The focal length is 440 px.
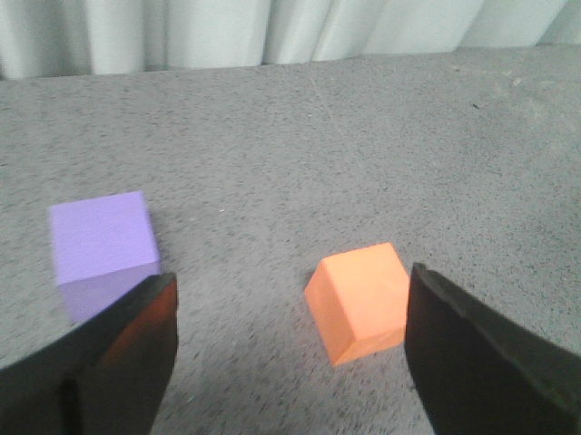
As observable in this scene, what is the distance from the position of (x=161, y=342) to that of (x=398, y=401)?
281 mm

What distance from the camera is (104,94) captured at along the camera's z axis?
459 millimetres

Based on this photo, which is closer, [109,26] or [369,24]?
[109,26]

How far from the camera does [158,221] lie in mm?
382

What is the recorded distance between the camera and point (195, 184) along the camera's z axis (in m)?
0.414

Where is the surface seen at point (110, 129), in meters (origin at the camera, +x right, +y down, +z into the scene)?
(-0.175, -0.066, 0.433)

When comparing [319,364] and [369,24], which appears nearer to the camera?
[319,364]

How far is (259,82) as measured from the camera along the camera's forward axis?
1.704 feet

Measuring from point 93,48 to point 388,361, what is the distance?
1.365 ft

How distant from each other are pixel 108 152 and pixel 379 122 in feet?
0.969

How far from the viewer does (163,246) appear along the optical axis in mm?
369

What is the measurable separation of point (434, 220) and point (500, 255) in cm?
7.0

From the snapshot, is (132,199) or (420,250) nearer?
(132,199)

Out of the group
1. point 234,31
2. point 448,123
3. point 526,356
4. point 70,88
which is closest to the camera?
point 526,356

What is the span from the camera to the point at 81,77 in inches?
18.37

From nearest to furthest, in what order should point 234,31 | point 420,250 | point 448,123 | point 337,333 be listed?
point 337,333 → point 420,250 → point 234,31 → point 448,123

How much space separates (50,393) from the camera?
6.3 cm

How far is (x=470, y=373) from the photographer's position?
84mm

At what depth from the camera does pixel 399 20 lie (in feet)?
1.904

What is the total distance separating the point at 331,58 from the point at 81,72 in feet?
0.974

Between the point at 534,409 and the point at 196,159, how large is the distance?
0.394 metres

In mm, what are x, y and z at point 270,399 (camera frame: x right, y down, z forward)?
(-15, 142, 314)

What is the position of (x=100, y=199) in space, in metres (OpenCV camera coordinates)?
(-0.135, 0.002, 0.316)
